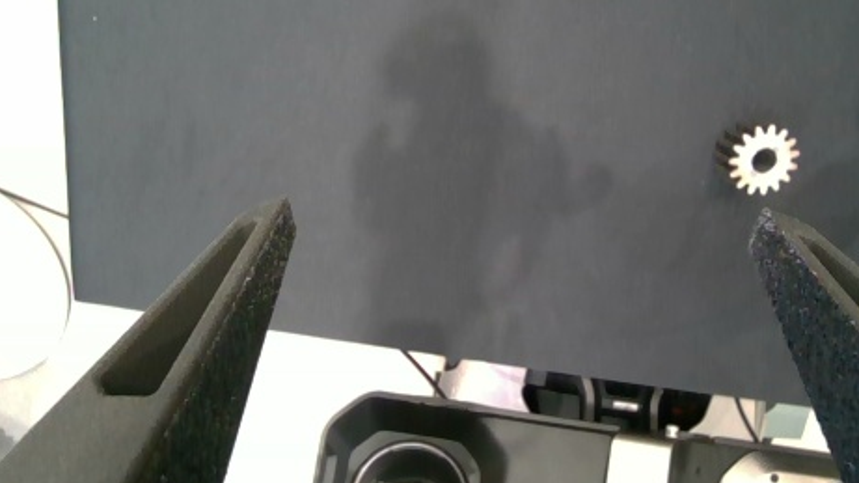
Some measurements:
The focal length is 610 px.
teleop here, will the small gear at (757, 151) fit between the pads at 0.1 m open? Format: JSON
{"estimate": true}
